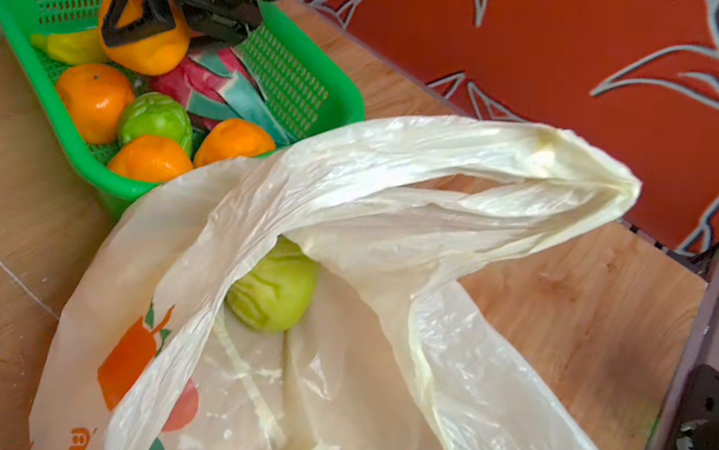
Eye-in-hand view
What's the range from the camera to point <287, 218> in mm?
197mm, roughly.
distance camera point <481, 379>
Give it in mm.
It's about 303mm away.
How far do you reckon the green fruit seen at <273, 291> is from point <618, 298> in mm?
approx 378mm
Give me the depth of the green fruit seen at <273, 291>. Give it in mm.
Close to 356mm.
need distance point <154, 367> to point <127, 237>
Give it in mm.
Estimated: 109mm.
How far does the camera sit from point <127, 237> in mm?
Roughly 269mm from the viewpoint.
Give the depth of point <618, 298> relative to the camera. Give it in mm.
It's about 572mm away.
